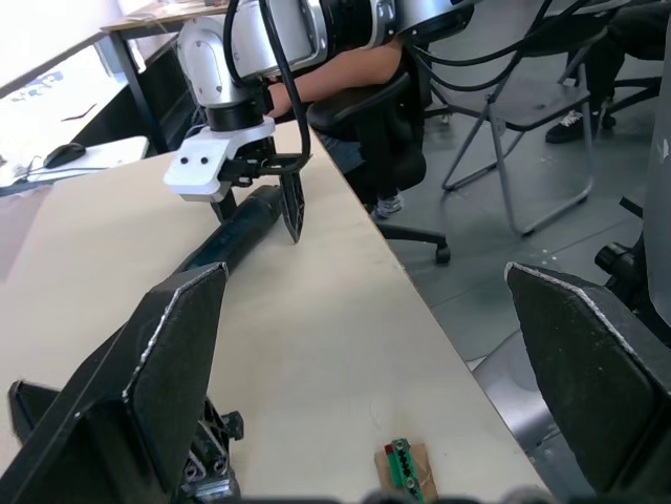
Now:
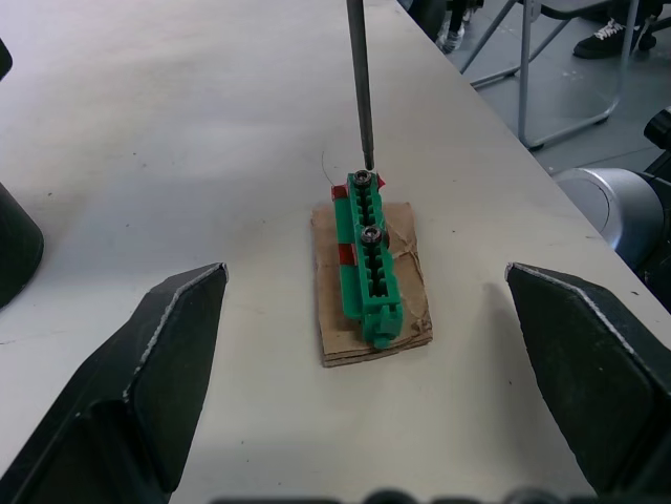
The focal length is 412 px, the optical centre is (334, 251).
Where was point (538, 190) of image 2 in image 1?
[491, 420]
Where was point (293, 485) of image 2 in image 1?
out of view
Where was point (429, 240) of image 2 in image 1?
[438, 462]
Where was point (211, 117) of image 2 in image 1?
[306, 380]
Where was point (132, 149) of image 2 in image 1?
[269, 411]
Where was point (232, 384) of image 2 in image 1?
out of view
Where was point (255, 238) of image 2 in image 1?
[351, 470]
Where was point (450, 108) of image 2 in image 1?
[439, 359]
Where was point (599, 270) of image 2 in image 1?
[522, 473]
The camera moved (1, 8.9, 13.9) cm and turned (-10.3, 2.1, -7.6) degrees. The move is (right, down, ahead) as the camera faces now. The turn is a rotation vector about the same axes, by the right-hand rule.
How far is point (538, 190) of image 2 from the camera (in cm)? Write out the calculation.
Same point in image 1: (491, 420)
Lens distortion: small
Corrected for the turn = (491, 420) rotated by (10.3, -2.1, 7.6) degrees = (448, 354)
Parallax in y = 354 − 190 = 164 px
Pixels from centre = 354 − 251 = 103 px
Depth = (focal length × move down − pixels from centre × move ahead) ÷ parallax = (412 × 8.9 − 103 × 13.9) ÷ 164 = (3666.8 − 1431.7) ÷ 164 = 2235.1 ÷ 164 = 13.6 cm
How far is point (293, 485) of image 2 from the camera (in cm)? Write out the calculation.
Same point in image 1: out of view, so can't triangulate
Depth by eye ≈ 8.1 cm
